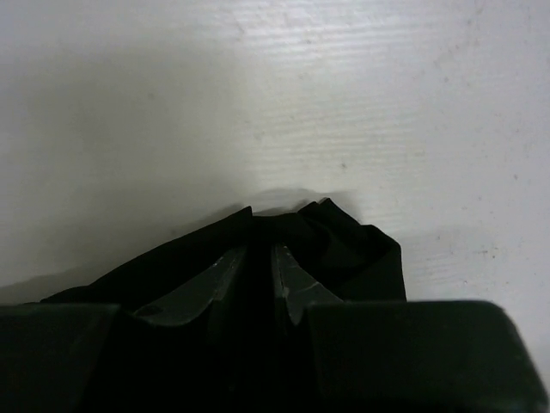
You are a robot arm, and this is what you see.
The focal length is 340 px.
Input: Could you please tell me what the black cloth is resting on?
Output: A pale, whitish surface
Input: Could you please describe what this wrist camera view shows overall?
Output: A piece of black fabric with folded, uneven edges lies on a pale, slightly marked surface. The dark gripper is at the bottom of the view, with its two fingers reaching over the fabric. The lower part of the picture is very dark, so little detail can be made out there.
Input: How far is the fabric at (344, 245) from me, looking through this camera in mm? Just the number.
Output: 153
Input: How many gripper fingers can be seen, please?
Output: Two
